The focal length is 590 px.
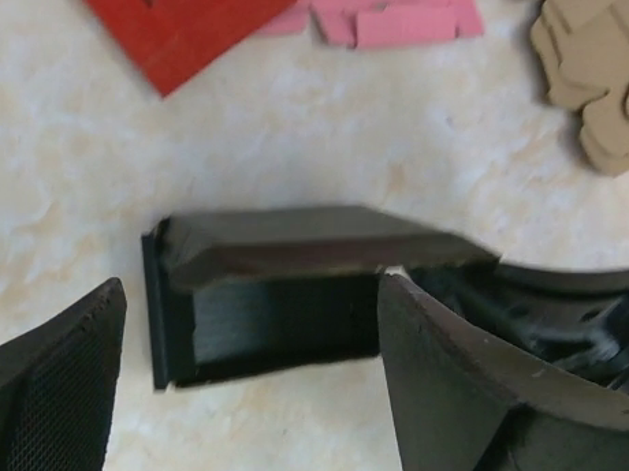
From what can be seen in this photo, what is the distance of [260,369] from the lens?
332mm

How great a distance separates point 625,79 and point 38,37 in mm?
412

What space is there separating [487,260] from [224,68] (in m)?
0.182

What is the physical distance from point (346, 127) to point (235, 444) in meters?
0.201

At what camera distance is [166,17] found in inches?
12.21

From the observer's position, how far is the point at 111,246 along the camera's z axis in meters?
0.313

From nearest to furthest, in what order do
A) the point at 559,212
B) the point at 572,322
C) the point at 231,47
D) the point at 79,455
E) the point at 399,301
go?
the point at 79,455 < the point at 399,301 < the point at 572,322 < the point at 231,47 < the point at 559,212

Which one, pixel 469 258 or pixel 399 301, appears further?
pixel 469 258

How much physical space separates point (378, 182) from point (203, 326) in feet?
0.472

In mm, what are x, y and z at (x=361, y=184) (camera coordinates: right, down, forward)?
(28, -32, 376)

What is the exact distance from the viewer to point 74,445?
0.099 m

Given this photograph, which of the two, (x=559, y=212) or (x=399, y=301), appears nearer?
(x=399, y=301)

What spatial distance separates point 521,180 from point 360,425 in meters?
0.201

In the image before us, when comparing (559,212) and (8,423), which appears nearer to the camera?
(8,423)

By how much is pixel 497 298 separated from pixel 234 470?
0.588 feet

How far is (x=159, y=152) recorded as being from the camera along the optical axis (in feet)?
1.064

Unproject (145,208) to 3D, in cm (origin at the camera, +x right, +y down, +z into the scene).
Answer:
(-9.4, -1.5, 32.1)

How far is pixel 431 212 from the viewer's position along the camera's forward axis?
396mm

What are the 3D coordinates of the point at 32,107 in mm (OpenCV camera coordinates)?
(-150, -68, 298)

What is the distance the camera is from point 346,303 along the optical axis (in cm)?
35.7

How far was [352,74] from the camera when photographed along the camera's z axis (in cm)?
37.5

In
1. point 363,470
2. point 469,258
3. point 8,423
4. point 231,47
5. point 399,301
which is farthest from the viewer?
point 363,470

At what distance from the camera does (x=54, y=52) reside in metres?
0.302
